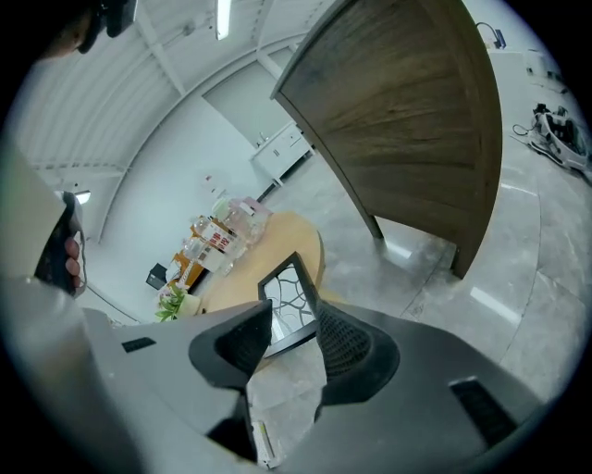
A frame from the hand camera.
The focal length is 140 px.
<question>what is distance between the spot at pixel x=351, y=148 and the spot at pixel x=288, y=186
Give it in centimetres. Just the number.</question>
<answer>207.5</answer>
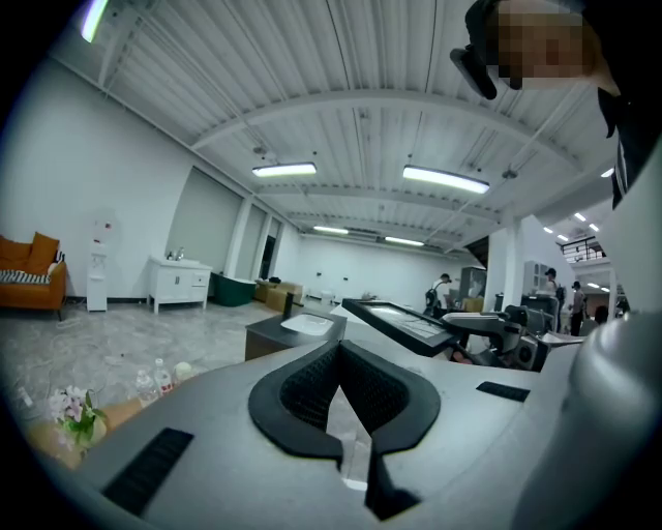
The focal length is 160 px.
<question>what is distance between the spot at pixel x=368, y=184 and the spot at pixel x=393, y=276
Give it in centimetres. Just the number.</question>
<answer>322.5</answer>
